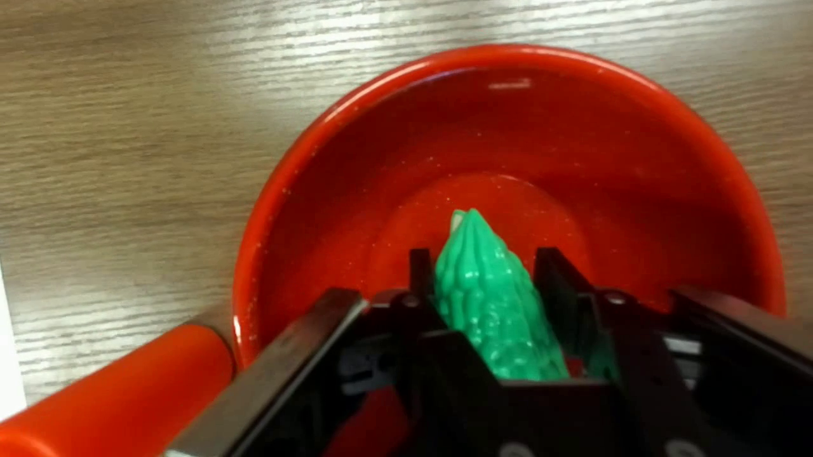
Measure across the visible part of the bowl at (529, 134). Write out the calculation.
Actual size ≈ 14.3 cm
Edge pixels: (250, 216), (743, 169)
Size in the image = √((743 − 250)² + (216 − 169)²) = 495 px
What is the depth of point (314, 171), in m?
0.15
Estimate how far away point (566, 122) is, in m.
0.15
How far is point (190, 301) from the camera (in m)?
0.20
